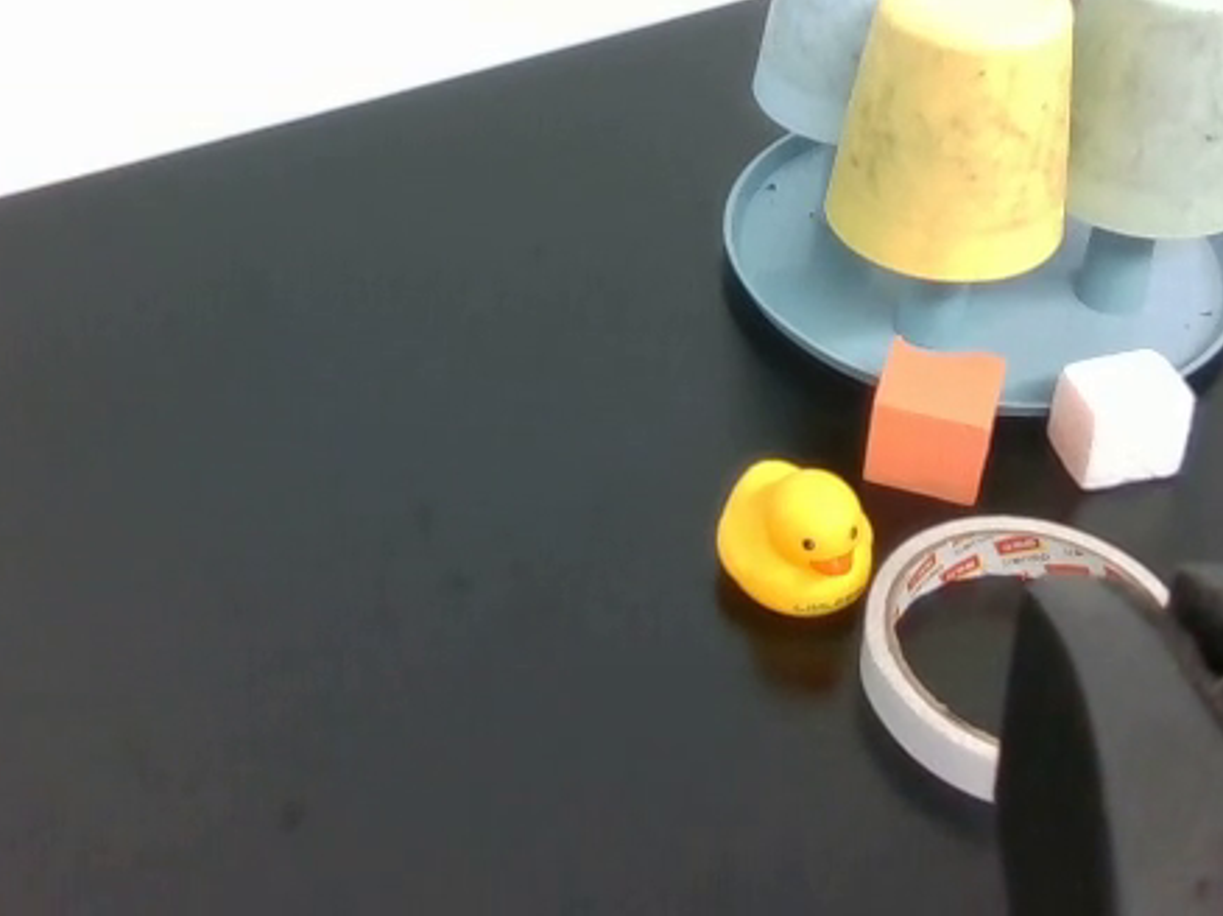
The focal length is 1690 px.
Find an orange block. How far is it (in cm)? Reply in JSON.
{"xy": [934, 406], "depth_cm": 55.2}
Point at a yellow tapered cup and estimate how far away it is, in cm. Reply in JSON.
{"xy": [947, 191], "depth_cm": 56.1}
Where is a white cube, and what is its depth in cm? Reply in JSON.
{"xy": [1121, 411], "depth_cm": 55.5}
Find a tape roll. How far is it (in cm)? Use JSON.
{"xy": [984, 545], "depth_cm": 53.1}
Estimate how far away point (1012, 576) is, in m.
0.53
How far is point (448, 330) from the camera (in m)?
0.62
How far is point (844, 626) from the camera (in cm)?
51.0
